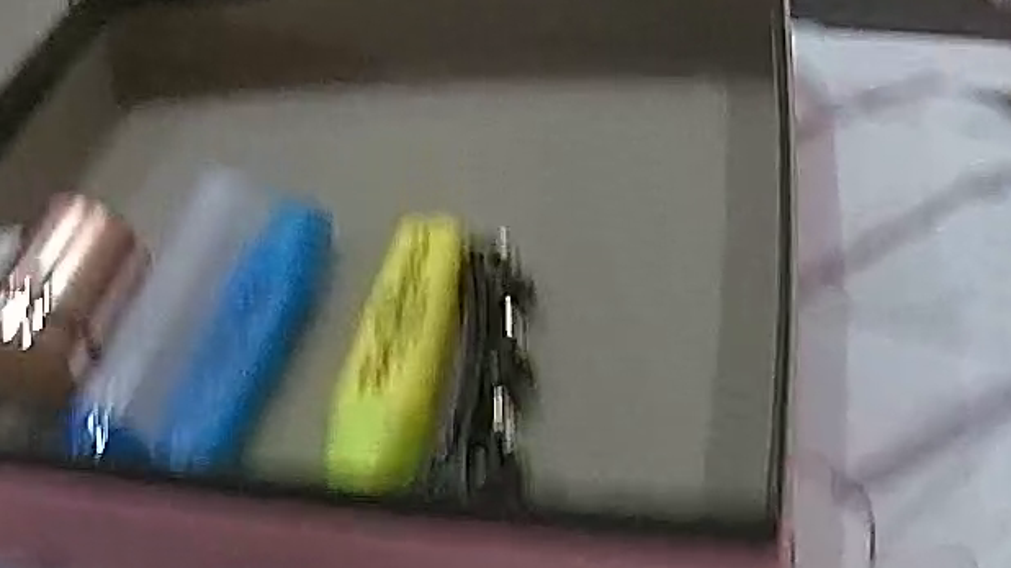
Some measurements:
Say someone nudges the copper cylinder at (74, 274) straight toward the middle of the picture. Would it slide right or left? -> right
Claim one: the shallow rectangular box at (591, 95) is bigger than the copper cylinder at (74, 274). Claim two: the copper cylinder at (74, 274) is bigger than the shallow rectangular box at (591, 95). Which claim is false, claim one or claim two? -> claim two
